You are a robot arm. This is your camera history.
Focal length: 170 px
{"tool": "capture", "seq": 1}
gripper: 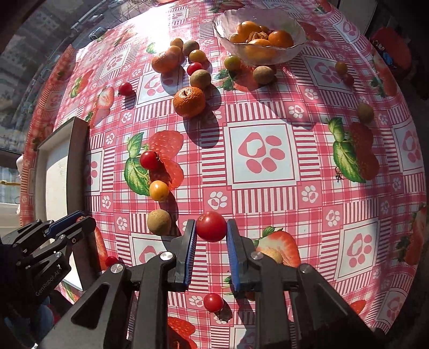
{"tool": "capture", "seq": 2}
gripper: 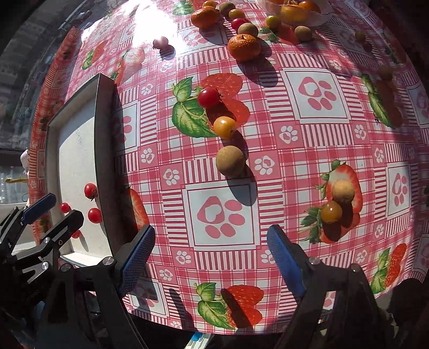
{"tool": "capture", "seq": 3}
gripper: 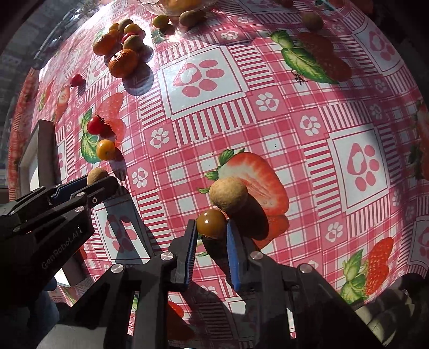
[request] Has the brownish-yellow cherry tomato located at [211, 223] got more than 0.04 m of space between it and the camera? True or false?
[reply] true
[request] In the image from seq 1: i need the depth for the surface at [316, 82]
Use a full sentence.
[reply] The surface at [316, 82] is at a depth of 0.156 m.
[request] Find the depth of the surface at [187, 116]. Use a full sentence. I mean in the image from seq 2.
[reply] The distance from the camera to the surface at [187, 116] is 0.170 m.
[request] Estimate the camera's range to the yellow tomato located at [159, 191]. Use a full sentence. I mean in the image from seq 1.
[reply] In camera coordinates, the yellow tomato located at [159, 191] has a depth of 0.165 m.
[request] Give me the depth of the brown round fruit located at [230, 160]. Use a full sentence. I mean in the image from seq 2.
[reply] Seen from the camera, the brown round fruit located at [230, 160] lies at a depth of 0.138 m.
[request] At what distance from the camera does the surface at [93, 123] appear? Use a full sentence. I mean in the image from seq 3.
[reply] The surface at [93, 123] has a depth from the camera of 0.138 m.
